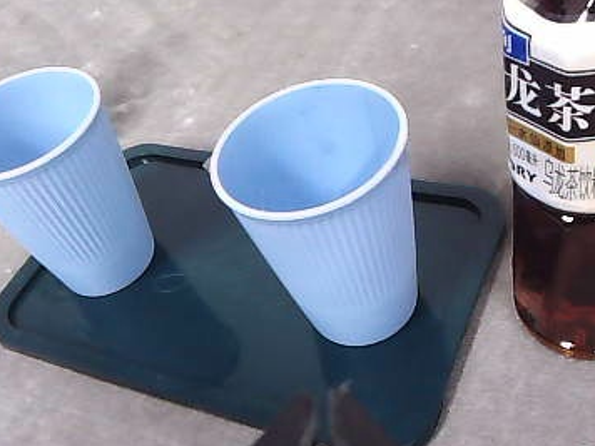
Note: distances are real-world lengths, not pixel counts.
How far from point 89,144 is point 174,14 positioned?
0.296 meters

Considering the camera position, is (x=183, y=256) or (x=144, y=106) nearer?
(x=183, y=256)

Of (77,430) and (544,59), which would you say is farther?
(77,430)

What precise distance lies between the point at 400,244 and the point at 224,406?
0.116 metres

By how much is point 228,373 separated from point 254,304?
0.135ft

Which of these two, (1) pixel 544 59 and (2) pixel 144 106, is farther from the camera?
(2) pixel 144 106

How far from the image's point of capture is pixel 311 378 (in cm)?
35.6

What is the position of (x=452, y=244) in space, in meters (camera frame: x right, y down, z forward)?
(0.080, 0.011, 0.388)

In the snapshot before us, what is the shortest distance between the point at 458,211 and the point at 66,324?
22.4cm

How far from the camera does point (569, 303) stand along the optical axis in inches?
11.91

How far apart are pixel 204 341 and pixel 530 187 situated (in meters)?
0.192

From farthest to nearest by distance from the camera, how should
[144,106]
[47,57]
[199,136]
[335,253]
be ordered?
1. [47,57]
2. [144,106]
3. [199,136]
4. [335,253]

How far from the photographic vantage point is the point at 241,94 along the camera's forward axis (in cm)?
52.8

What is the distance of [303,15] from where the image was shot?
0.574 metres

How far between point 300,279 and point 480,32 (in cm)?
26.7

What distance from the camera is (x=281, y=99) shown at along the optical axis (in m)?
0.337

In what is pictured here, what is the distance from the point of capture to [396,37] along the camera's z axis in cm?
52.5

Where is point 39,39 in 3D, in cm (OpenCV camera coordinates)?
(-21.9, -15.6, 65.2)

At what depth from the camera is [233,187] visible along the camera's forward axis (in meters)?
0.320

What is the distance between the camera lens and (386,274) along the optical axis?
0.323 metres

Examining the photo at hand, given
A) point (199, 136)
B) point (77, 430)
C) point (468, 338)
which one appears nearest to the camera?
point (468, 338)

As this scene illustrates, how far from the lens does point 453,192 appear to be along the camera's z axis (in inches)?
16.02

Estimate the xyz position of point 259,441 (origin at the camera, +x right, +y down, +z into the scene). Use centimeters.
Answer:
(-0.5, 3.0, 10.2)
